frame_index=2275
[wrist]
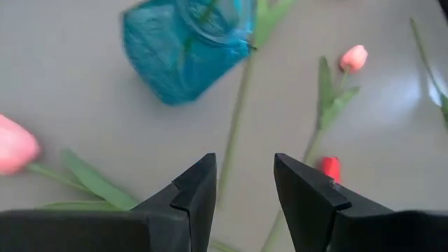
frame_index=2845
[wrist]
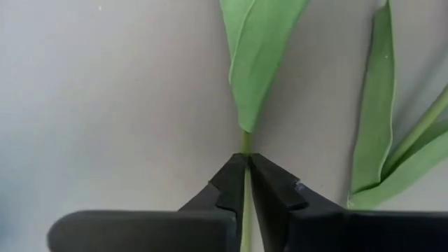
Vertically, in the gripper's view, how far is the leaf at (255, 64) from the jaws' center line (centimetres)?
up: 4.8
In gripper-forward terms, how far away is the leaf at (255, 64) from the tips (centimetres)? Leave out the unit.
0.5
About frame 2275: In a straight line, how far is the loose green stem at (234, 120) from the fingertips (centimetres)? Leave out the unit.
15.3
